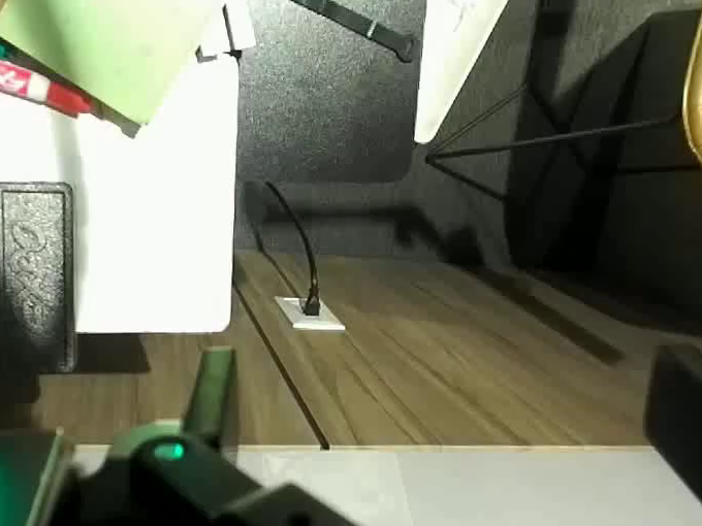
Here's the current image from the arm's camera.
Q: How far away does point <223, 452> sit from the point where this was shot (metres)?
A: 0.128 m
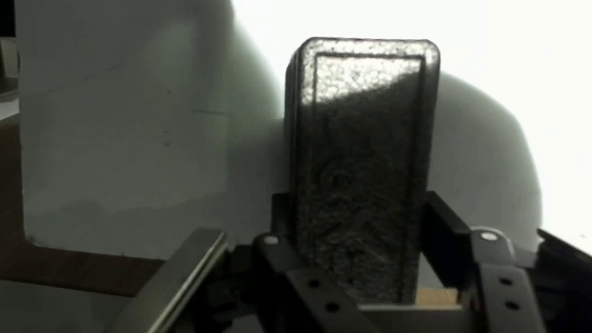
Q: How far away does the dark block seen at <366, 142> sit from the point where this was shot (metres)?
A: 0.145 m
